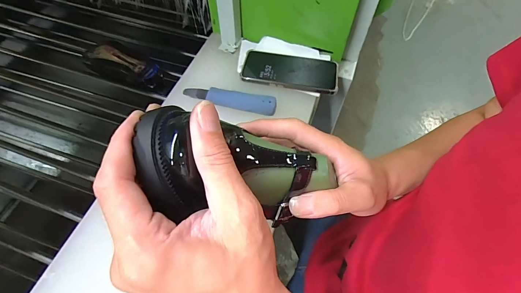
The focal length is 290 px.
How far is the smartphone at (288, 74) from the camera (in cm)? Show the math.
Edges: (243, 65), (337, 79)
Actual size across the line of sight ≈ 16.7 cm
Size in pixels = √((337 - 243)² + (79 - 65)²) = 95 px
Depth = focal length · actual size / size in pixels = 290 · 16.7 / 95 = 51.0 cm
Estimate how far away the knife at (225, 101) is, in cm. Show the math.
Edges: (183, 91), (276, 107)
Actual size across the line of sight ≈ 15.3 cm
Size in pixels = √((276 - 183)² + (107 - 91)²) = 94 px
Depth = focal length · actual size / size in pixels = 290 · 15.3 / 94 = 47.2 cm
